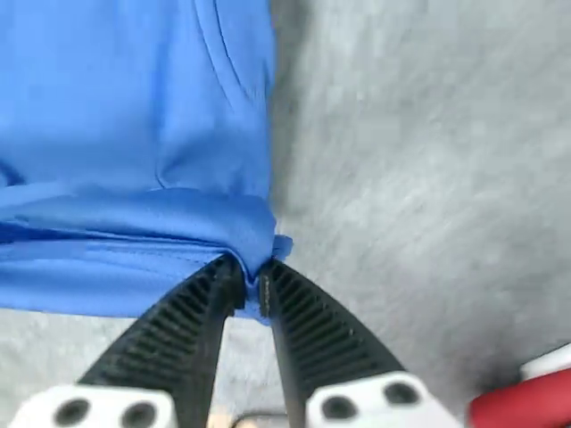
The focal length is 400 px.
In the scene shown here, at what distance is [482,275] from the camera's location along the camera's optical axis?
0.633 ft

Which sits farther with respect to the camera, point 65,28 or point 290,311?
point 65,28

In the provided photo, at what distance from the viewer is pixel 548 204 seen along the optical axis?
179 mm

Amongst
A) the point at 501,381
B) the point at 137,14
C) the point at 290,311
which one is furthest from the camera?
the point at 501,381

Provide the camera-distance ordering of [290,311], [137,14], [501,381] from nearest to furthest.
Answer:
1. [290,311]
2. [137,14]
3. [501,381]

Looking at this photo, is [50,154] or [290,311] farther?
[50,154]

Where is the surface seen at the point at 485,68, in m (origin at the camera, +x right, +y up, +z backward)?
(0.080, 0.055, -0.159)

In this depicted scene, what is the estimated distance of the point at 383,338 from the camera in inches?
8.16

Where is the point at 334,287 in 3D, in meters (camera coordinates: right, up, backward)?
(0.026, -0.038, -0.197)

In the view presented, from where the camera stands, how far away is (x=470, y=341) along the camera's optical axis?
0.207 meters

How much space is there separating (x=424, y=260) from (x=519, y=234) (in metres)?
0.043

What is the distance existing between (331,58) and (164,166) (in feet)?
0.264

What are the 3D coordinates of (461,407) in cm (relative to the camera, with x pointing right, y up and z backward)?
(10.0, -10.9, -22.3)

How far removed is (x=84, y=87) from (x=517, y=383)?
238 mm

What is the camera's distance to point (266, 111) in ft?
0.523

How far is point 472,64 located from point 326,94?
57 mm

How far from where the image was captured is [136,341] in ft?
0.301

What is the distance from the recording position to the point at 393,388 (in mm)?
79

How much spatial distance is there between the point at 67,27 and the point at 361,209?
0.137m

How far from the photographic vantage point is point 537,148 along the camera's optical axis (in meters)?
0.170

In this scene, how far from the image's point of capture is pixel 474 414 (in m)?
0.196

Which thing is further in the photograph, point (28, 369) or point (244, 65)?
point (28, 369)

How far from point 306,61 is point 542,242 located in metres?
0.135
